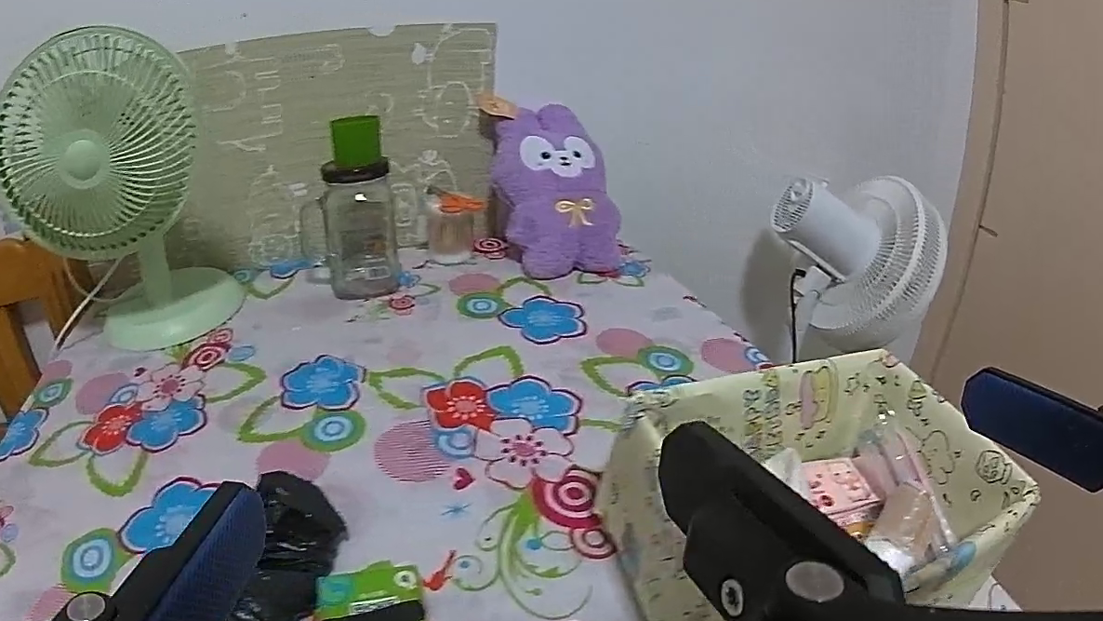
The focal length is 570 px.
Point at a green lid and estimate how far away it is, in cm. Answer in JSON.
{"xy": [357, 134], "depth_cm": 53.2}
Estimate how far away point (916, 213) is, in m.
0.639
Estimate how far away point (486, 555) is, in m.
0.309
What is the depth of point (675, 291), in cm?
61.0
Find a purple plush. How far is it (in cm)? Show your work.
Position in the image: (548, 176)
Edge pixels: (510, 205), (605, 180)
Size in the image = sqrt((605 - 510)**2 + (205 - 180)**2) = 98 px
Real size ~ 11.6 cm
Distance = focal length * real size / size in the image = 570 * 11.6 / 98 = 67.5 cm
